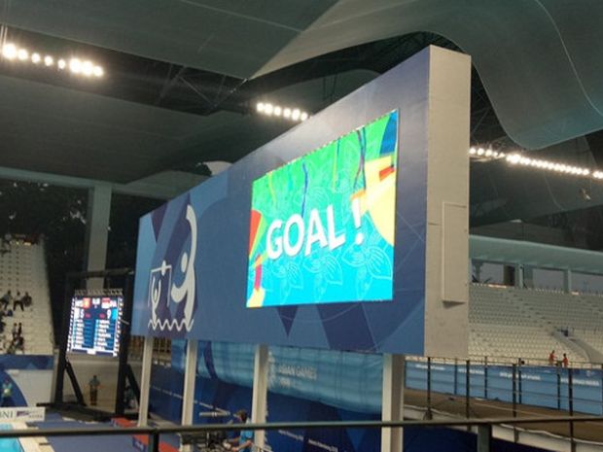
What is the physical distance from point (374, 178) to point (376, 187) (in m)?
0.10

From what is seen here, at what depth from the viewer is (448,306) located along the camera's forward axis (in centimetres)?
520

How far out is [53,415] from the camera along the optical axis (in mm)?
17657

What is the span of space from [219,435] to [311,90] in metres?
9.87

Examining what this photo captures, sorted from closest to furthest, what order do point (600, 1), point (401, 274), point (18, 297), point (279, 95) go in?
point (401, 274), point (600, 1), point (279, 95), point (18, 297)

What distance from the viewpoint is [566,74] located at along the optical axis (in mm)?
11288

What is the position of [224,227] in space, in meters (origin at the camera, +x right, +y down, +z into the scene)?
(-1.12, 0.03, 9.60)

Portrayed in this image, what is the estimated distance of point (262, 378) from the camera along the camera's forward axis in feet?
29.3

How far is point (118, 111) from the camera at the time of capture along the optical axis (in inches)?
655

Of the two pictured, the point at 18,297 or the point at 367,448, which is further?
the point at 18,297

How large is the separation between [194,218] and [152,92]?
4994 mm

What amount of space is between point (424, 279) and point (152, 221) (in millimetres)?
9626

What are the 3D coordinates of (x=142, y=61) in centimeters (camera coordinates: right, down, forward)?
(-347, -359, 1444)

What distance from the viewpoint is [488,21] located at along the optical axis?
1135 cm

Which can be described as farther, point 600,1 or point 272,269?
point 600,1

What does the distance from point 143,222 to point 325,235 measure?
347 inches

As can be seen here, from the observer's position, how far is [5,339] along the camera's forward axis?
22.1 metres

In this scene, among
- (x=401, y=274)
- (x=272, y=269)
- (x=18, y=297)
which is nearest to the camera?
(x=401, y=274)

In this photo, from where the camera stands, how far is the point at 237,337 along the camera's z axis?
862cm

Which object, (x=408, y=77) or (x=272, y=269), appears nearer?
(x=408, y=77)

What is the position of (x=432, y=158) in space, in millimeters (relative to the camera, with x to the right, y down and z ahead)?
(1036, -532, 5270)

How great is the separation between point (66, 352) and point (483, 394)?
11.4 meters

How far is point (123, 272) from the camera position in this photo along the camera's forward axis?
1701 cm
